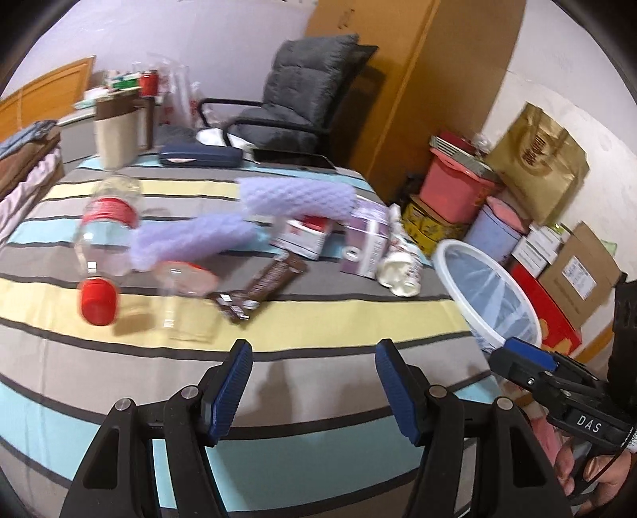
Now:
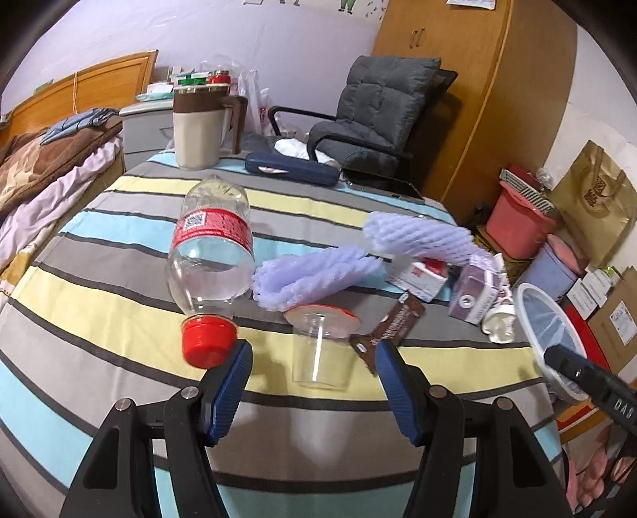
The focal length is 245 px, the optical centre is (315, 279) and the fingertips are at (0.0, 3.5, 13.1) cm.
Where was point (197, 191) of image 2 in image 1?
[102, 187]
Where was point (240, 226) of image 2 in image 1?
[124, 208]
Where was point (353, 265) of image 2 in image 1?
[217, 229]
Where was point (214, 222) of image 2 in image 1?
[102, 208]
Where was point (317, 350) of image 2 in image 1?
[187, 307]
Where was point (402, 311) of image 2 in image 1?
[277, 268]
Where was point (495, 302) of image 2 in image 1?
[386, 251]
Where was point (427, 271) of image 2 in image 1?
[303, 227]
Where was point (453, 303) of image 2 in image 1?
[341, 257]
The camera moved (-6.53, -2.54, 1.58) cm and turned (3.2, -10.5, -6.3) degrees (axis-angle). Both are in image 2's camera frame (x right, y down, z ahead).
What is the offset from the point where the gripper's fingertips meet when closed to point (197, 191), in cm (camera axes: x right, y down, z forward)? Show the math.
In image 1: (102, 187)
Lens distortion: too large to triangulate
Depth by eye ≈ 16.5 cm
Right of the camera ≈ -9.2 cm
Down from the camera ≈ -6.8 cm
Offset = (right, down, depth) - fingertips = (-9.2, -6.8, 16.5) - (0.0, 3.5, 13.1) = (-9.2, -10.3, 3.4) cm
Would closing now pinch that exact spot? no
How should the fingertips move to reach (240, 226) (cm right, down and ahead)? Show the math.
In image 1: (124, 208)
Lens distortion: too large to triangulate
Depth by eye ≈ 15.0 cm
Right of the camera ≈ -4.8 cm
Down from the camera ≈ -3.4 cm
Offset = (right, down, depth) - fingertips = (-4.8, -3.4, 15.0) - (0.0, 3.5, 13.1) = (-4.8, -6.9, 1.9) cm
Would closing now pinch that exact spot? no
